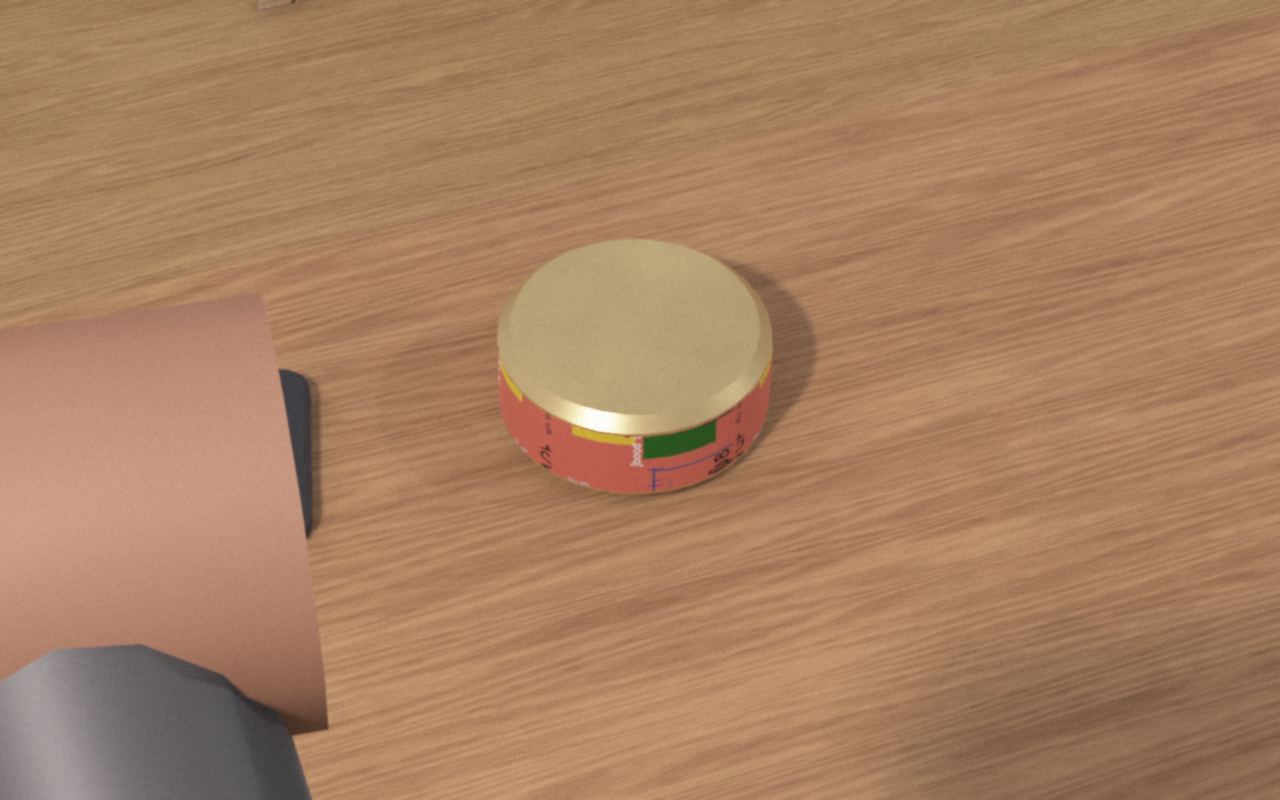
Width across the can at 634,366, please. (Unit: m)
The can at 634,366 has a width of 0.083 metres.
